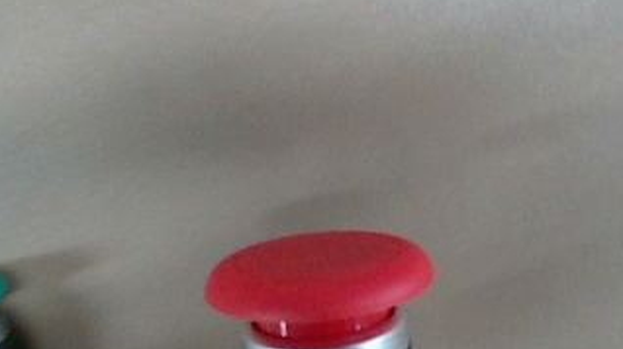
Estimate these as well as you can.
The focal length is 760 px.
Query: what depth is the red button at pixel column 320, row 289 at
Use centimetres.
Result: 12.6 cm
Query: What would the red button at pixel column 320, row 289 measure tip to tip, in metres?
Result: 0.038 m
